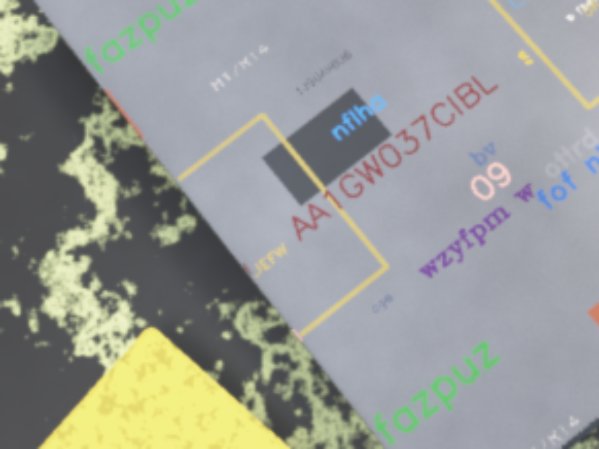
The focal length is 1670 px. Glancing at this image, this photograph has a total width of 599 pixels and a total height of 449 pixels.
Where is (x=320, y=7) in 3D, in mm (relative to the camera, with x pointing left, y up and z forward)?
(-7, 78, 597)

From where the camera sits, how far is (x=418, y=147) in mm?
578

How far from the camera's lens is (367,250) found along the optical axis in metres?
0.571

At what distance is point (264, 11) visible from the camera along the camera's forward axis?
0.599 m

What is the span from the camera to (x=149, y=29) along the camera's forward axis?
0.603 metres

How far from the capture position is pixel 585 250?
0.561 m

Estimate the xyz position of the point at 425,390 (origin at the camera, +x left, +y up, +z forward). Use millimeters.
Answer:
(-42, -55, 557)

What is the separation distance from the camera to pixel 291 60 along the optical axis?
1.945 feet

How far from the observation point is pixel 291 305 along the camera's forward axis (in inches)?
22.44

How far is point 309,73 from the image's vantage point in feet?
1.938

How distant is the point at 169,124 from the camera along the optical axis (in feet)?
1.945

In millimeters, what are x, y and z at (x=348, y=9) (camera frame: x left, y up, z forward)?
(-18, 77, 595)
